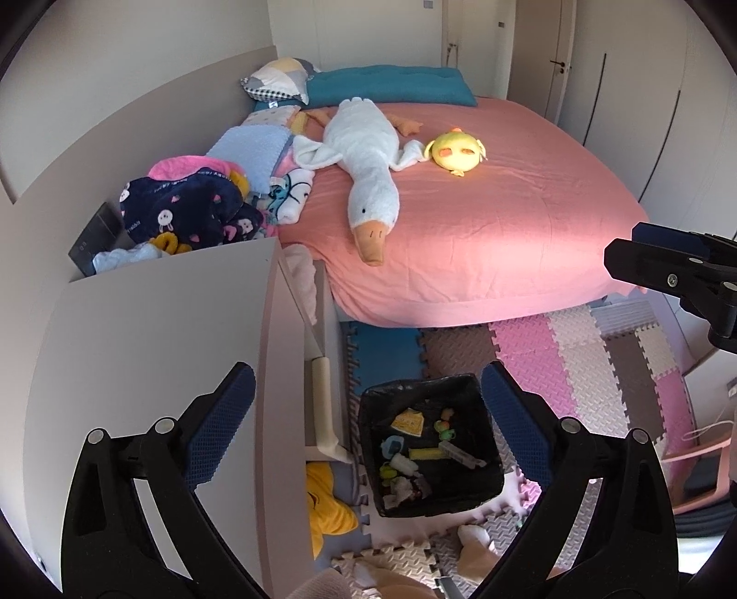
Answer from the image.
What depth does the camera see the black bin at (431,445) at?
Around 78.2 cm.
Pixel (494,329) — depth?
Around 104.3 cm.
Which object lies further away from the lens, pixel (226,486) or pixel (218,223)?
Pixel (218,223).
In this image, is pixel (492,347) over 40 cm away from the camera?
Yes.
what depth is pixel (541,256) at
Around 77.7 cm.
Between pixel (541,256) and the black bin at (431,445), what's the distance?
Around 68.6 cm.
